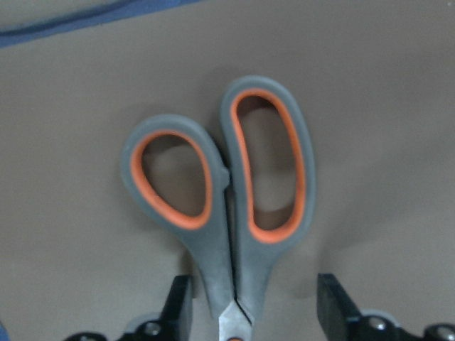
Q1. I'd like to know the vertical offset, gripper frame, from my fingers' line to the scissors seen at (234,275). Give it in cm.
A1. Jog 1.3 centimeters up.

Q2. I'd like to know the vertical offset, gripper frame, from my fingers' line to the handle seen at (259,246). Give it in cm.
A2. Jog 2.7 centimeters up.

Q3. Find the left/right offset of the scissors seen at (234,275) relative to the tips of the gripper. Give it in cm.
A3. It's 0.9 centimeters left.

